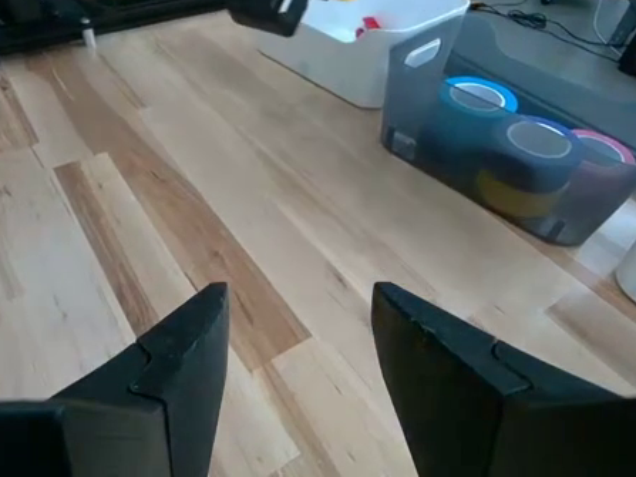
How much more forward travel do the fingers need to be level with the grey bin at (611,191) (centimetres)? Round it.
Roughly 18 cm.

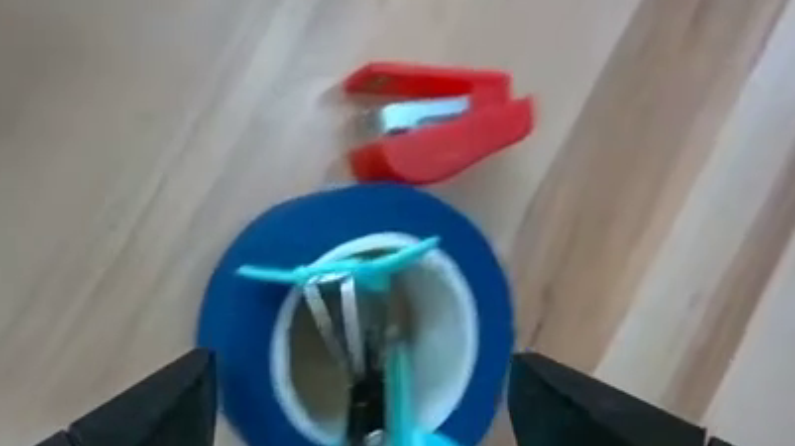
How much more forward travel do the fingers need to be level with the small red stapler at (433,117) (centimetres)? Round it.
Roughly 5 cm.

